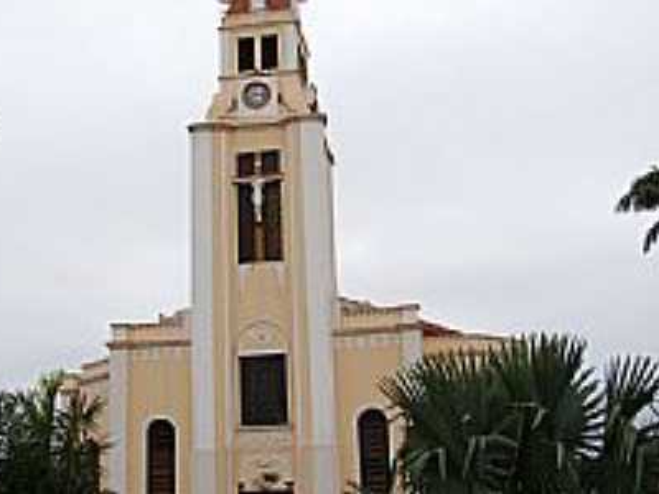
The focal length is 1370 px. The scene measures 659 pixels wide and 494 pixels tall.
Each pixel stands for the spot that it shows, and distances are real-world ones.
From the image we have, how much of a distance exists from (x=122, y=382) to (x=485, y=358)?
84.2ft

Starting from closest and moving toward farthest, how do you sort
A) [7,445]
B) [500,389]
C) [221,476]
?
1. [500,389]
2. [7,445]
3. [221,476]

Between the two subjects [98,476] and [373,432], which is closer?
[98,476]

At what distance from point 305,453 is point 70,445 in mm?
16180

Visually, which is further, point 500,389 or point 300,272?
point 300,272

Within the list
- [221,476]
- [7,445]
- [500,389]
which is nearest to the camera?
[500,389]

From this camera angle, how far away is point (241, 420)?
129 ft

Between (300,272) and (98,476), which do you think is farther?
(300,272)

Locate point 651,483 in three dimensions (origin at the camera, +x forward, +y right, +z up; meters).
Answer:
(14.45, 3.38, -2.48)

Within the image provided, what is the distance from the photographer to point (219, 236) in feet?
133

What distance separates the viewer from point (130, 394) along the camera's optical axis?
39.7 m

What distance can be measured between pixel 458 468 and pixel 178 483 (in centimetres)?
2529

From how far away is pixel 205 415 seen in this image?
38.9m

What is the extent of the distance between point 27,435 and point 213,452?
16666 millimetres

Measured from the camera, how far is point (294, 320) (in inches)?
1552

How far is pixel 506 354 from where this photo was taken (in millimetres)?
15362

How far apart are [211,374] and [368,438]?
4848 millimetres

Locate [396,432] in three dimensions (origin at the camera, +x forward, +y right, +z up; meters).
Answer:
(37.33, 1.82, -5.05)

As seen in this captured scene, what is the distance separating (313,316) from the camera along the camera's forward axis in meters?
39.3

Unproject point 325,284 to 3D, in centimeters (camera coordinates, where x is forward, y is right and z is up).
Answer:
(3949, -12, -107)

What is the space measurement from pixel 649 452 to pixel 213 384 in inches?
1010

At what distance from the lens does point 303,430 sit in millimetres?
38559

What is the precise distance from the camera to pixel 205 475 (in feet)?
126
